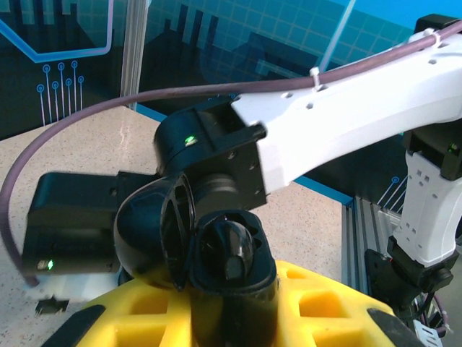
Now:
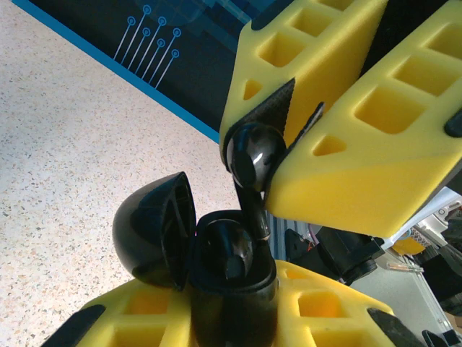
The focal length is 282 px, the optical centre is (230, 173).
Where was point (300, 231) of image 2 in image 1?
[383, 251]
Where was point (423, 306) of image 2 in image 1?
out of view
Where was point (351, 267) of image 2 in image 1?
[424, 277]
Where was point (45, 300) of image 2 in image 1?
hidden
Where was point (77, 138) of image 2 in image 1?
hidden
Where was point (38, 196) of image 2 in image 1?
hidden
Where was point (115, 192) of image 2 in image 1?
hidden
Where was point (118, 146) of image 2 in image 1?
hidden
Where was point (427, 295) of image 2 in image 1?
out of view
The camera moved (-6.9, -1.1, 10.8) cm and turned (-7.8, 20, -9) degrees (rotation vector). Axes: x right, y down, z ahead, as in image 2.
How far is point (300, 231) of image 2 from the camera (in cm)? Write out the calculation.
In image 1: (383, 251)
Lens distortion: small
With the camera's turn undone = (383, 251) rotated by (7.8, -20, 9) degrees = (261, 217)
Shift in x = 261 − 300 = -39 px
Pixels from centre = 261 − 230 = 31 px
Depth = (focal length × move right − pixels from centre × move ahead) ÷ shift = (282 × (-6.9) − 31 × 10.8) ÷ (-39) = (-1945.8 − 334.8) ÷ (-39) = -2280.6 ÷ (-39) = 58.5 cm
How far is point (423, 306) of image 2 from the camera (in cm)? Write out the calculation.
In image 1: out of view, so can't triangulate
Depth by eye ≈ 70.6 cm
